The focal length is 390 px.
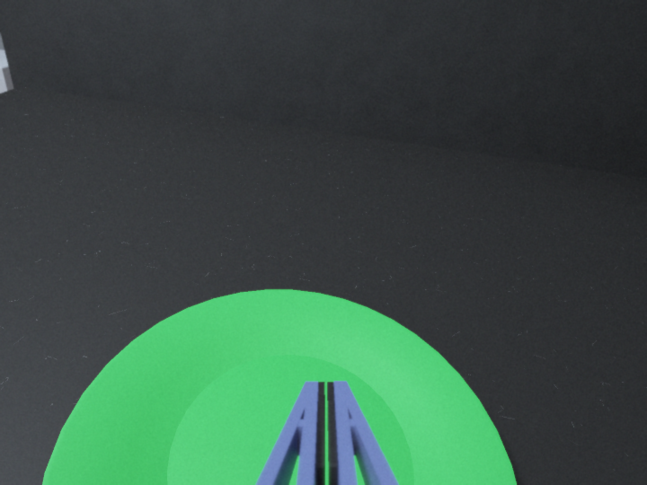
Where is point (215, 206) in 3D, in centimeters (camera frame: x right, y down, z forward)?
(-14.1, -4.7, 50.4)

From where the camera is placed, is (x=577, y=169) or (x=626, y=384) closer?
(x=626, y=384)

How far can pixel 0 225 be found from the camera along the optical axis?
39.5 centimetres

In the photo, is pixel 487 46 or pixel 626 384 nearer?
pixel 626 384

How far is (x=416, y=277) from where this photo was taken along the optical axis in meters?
0.444

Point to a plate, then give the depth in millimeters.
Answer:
(247,384), 282 millimeters

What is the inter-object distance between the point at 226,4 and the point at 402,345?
28.44 inches

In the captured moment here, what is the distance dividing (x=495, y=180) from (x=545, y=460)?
61.8cm

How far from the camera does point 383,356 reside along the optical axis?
316 millimetres

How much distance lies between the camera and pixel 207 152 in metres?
0.655

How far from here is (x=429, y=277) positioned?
1.467 ft

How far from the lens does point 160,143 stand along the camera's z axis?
65.4cm

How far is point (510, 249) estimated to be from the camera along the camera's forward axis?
54.2cm

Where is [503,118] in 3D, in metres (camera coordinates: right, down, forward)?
(0.418, -0.289, 0.898)

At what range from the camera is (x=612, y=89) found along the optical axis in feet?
2.894

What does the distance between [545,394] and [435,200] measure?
37.4cm

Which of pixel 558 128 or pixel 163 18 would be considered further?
pixel 558 128

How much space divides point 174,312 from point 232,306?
55 mm
